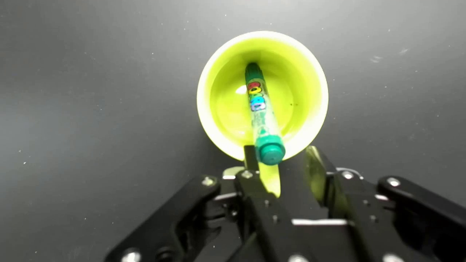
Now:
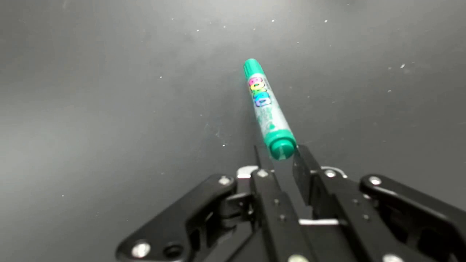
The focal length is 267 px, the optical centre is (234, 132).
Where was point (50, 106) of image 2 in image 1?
out of view
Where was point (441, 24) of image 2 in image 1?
out of view
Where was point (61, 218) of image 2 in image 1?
out of view
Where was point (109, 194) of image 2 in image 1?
out of view
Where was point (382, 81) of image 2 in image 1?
out of view
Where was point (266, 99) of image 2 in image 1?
moved
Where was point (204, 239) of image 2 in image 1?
on the gripper
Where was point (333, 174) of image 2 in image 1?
on the gripper
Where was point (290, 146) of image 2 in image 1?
moved
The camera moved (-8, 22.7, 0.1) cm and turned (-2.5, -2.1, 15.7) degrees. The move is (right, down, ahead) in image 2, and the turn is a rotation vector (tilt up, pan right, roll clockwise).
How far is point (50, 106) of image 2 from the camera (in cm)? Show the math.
Same point in image 1: out of view, so can't triangulate
Estimated depth: about 30.2 cm
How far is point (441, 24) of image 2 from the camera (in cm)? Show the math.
Same point in image 1: out of view, so can't triangulate
Estimated depth: about 28.3 cm
